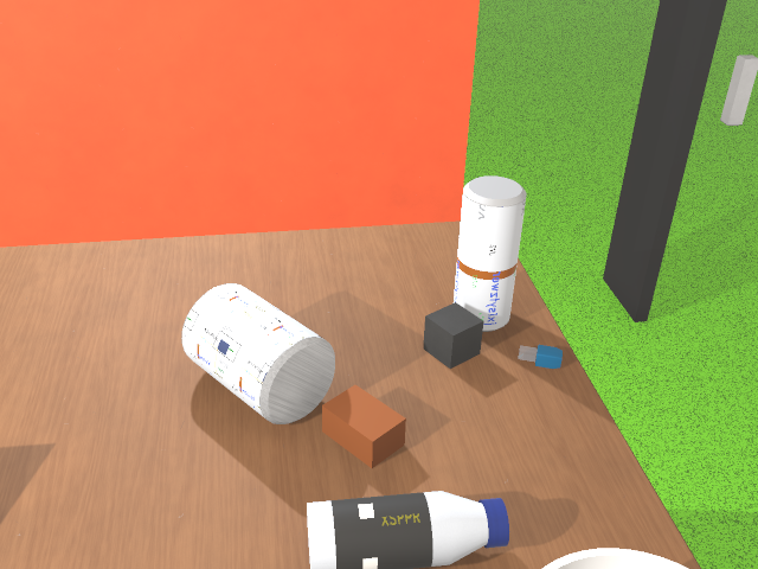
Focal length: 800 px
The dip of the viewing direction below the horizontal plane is 33 deg.
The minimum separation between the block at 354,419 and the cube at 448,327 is 9.4 centimeters.
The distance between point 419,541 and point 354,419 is 12.5 centimeters.
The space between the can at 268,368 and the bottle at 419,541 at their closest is 9.5 centimeters.
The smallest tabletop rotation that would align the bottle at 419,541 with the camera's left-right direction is 8 deg.
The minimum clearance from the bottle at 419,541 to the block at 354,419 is 5.5 centimeters.
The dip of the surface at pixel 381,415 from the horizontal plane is 0 deg.
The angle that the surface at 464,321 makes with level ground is 1 deg.
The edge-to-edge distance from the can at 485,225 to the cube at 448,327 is 1.3 centimeters.
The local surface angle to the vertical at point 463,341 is 0 deg.
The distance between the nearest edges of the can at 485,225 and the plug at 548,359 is 3.5 centimeters.
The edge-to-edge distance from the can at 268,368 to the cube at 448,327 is 9.9 centimeters.
